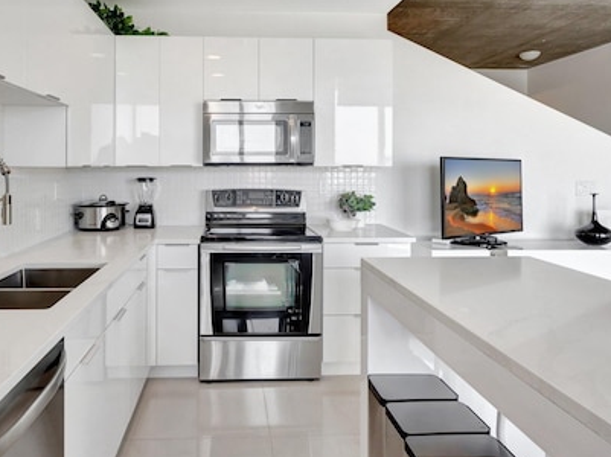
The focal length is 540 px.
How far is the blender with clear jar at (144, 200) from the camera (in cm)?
373.6
